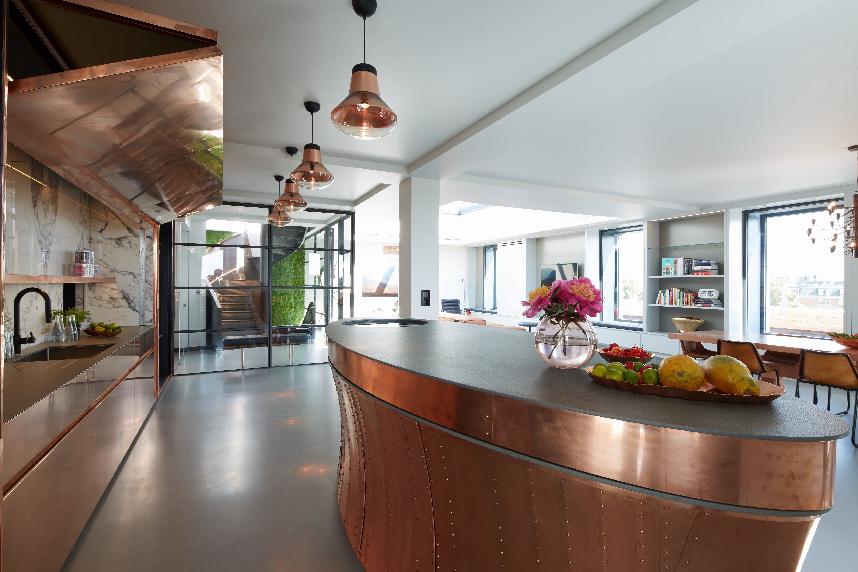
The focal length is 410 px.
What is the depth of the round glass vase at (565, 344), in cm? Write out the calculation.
Edges: (535, 344), (597, 344)
Actual size: about 21.1 cm
Size in pixels = 597 - 535 = 62 px
Distance from the camera = focal length * actual size / size in pixels = 410 * 21.1 / 62 = 139.5 cm
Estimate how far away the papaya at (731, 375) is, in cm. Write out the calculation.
Edges: (703, 362), (760, 392)
Actual size: about 16.4 cm
Size in pixels = sqrt((760 - 703)^2 + (392 - 362)^2) = 64 px
Distance from the camera = focal length * actual size / size in pixels = 410 * 16.4 / 64 = 105.1 cm
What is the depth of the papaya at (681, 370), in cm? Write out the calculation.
Edges: (658, 372), (704, 372)
Actual size: about 12.4 cm
Size in pixels = 704 - 658 = 46 px
Distance from the camera = focal length * actual size / size in pixels = 410 * 12.4 / 46 = 110.5 cm
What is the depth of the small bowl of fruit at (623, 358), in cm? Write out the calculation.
Edges: (599, 353), (655, 356)
Actual size: about 19.0 cm
Size in pixels = sqrt((655 - 599)^2 + (356 - 353)^2) = 56 px
Distance from the camera = focal length * actual size / size in pixels = 410 * 19.0 / 56 = 139.1 cm
